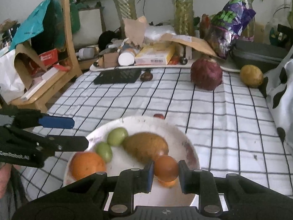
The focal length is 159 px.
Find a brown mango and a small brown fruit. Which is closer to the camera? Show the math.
Brown mango: pixel (146, 147), depth ≈ 21.2 cm
Small brown fruit: pixel (146, 76), depth ≈ 40.8 cm
Depths: 21.2 < 40.8
Closer: brown mango
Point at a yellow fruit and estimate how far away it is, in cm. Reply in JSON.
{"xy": [251, 76], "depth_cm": 32.8}
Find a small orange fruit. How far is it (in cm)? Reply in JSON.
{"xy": [166, 167], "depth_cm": 13.3}
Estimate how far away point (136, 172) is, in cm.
10.0
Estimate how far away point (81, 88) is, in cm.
44.4
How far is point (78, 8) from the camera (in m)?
0.714
